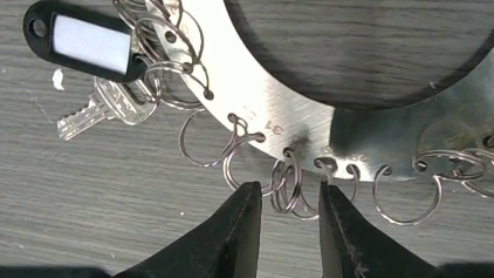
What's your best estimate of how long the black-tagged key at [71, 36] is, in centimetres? 4.5 cm
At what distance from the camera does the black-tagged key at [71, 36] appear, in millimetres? 163 mm
